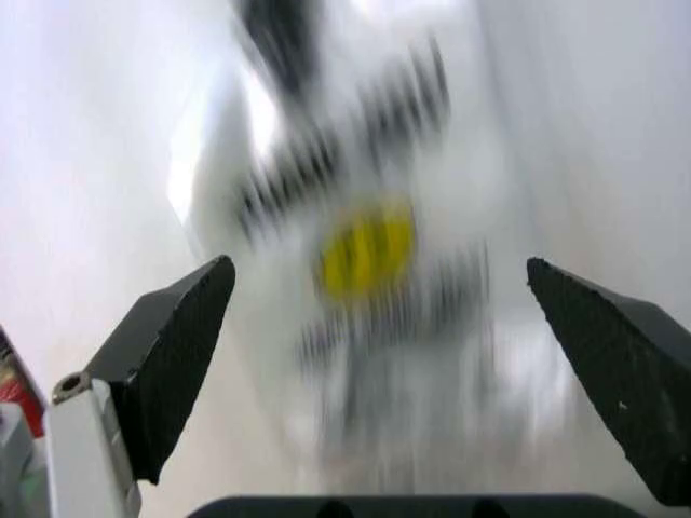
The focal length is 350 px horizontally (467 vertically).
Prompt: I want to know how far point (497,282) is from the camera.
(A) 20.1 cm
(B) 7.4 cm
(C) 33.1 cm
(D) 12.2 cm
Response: (C)

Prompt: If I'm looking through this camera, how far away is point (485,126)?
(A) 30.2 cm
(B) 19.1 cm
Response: (A)

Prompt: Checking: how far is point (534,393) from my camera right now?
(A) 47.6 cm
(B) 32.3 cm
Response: (B)

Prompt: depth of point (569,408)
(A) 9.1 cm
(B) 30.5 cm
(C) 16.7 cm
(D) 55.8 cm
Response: (B)

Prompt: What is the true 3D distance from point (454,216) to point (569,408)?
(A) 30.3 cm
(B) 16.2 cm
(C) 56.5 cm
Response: (B)

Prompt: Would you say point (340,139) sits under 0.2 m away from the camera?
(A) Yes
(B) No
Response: (B)

